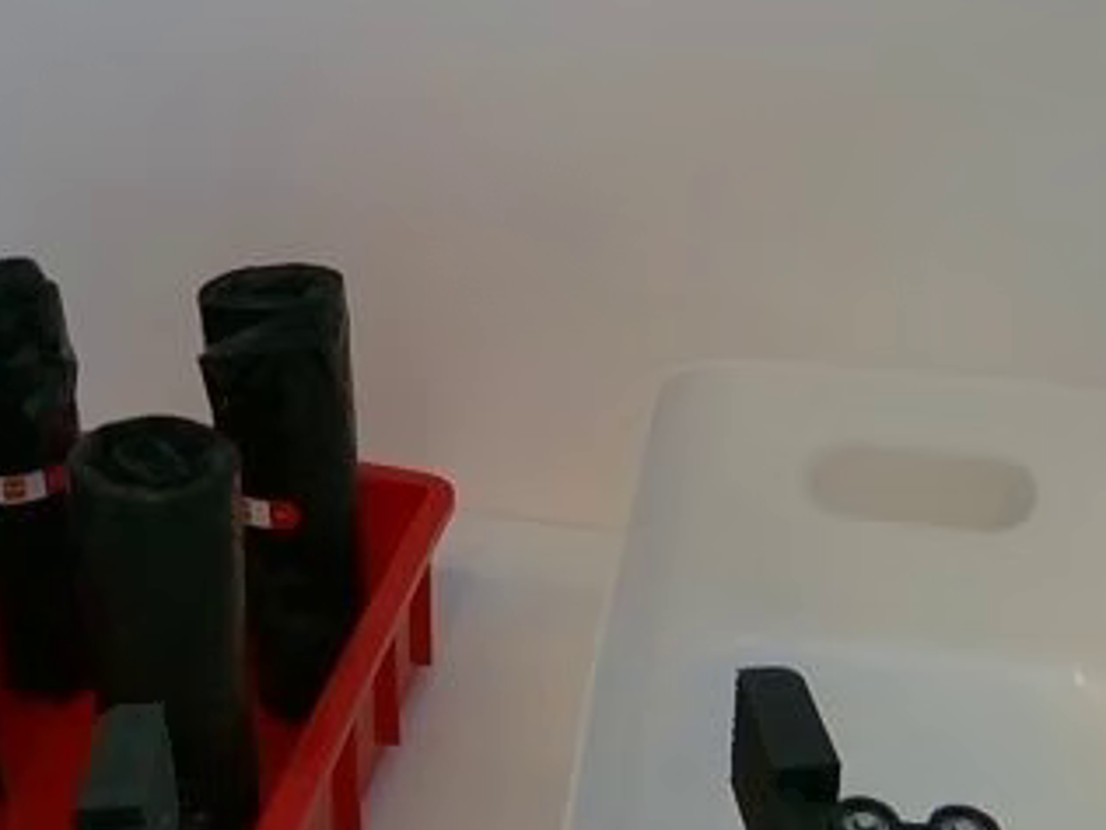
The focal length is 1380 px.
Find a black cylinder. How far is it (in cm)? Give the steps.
Position in the image: (159, 474)
Edges: (98, 682), (242, 672)
Span in the image = sqrt((242 - 98)^2 + (682 - 672)^2) = 144 px
Physical span: about 3.6 cm
Distance = focal length * physical span / span in the image = 1380 * 3.6 / 144 = 34.5 cm
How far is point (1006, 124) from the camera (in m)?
0.502
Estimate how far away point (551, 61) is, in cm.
54.2
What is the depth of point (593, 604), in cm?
55.8
